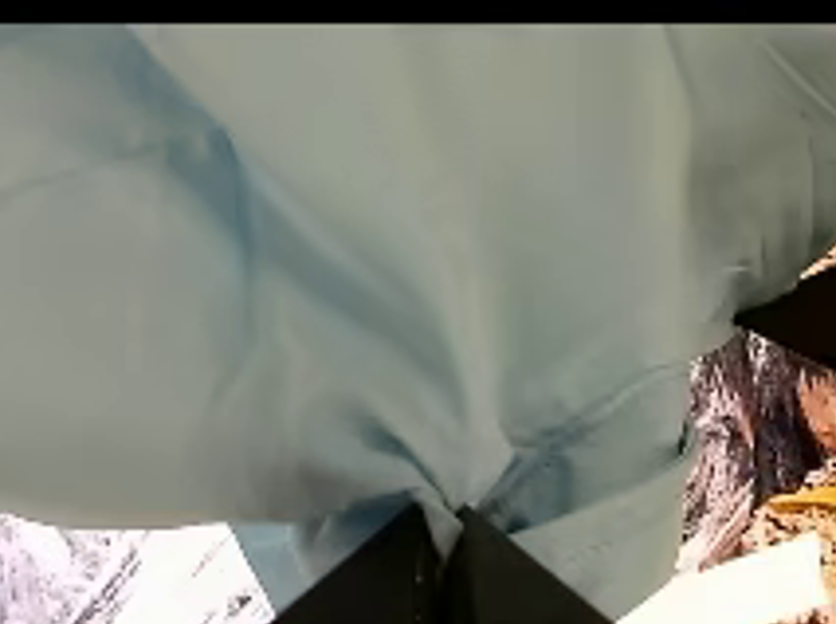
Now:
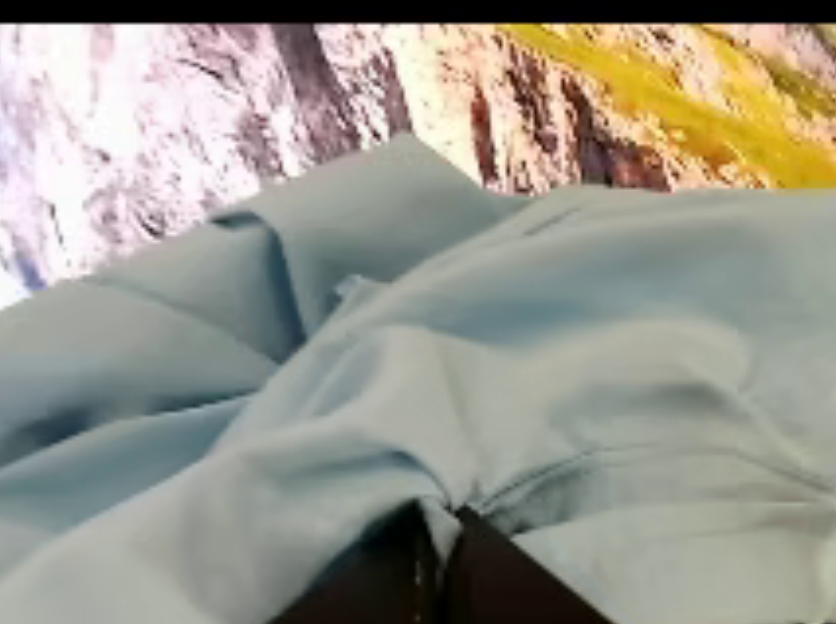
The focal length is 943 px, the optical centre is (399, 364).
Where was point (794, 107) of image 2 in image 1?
out of view
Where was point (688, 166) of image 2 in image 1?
out of view
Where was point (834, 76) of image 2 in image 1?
out of view
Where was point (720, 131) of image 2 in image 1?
out of view
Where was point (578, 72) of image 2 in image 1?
out of view
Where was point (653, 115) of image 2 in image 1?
out of view
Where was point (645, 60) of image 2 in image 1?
out of view
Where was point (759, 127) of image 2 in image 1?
out of view
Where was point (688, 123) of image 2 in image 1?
out of view
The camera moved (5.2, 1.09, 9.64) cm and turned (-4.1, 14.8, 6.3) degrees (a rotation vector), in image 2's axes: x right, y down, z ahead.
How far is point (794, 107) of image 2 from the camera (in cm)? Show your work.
Match in image 1: out of view, so can't triangulate
Depth ≈ 48.1 cm
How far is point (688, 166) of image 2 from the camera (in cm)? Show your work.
Match in image 1: out of view, so can't triangulate
Depth ≈ 45.5 cm
